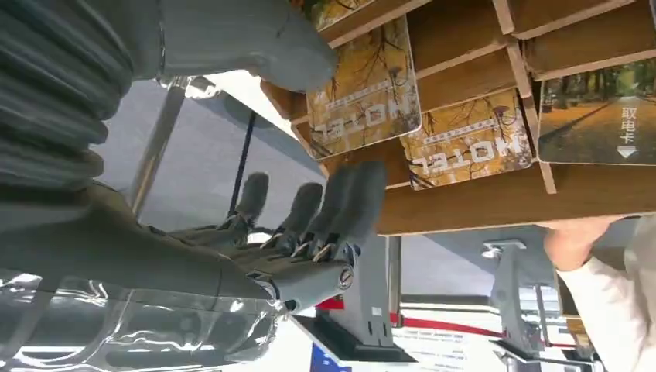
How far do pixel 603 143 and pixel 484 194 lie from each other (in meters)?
0.056

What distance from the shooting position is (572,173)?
0.481ft

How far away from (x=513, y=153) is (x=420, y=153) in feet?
0.128

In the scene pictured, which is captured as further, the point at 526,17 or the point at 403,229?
the point at 403,229

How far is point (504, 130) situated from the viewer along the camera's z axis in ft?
0.452

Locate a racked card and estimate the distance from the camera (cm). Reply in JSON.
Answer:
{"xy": [364, 89], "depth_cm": 13.8}

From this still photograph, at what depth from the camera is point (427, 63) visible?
0.412 ft

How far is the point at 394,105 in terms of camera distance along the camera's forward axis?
0.130 meters

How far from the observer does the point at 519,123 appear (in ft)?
0.441

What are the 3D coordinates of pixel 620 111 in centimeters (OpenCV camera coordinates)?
(10.1, -2.7, 11.5)

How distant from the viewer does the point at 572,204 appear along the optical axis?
14.2 cm

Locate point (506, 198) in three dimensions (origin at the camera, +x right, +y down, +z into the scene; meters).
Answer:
(0.085, 0.005, 0.159)

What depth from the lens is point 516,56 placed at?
112 millimetres

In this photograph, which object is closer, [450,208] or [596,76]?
[596,76]

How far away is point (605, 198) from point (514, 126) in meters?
0.048

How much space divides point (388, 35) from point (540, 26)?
53mm

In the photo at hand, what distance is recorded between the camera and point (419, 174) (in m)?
0.160

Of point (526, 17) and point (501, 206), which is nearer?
point (526, 17)
